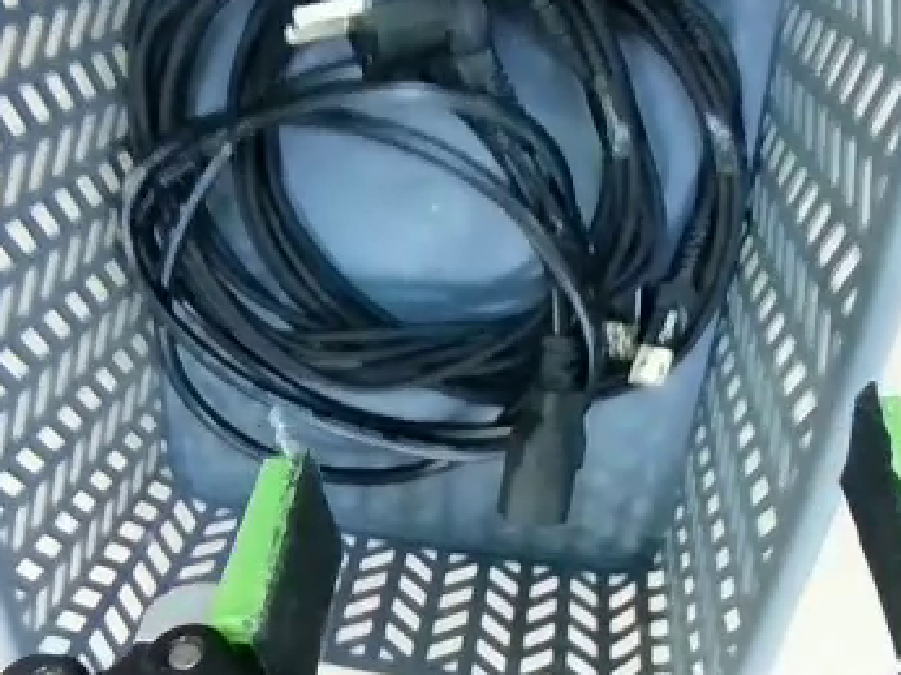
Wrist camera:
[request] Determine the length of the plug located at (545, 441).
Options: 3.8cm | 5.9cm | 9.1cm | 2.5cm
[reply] 5.9cm
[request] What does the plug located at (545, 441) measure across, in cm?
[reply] 2.1cm.
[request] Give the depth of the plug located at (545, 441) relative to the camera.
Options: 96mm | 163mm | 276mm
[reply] 276mm
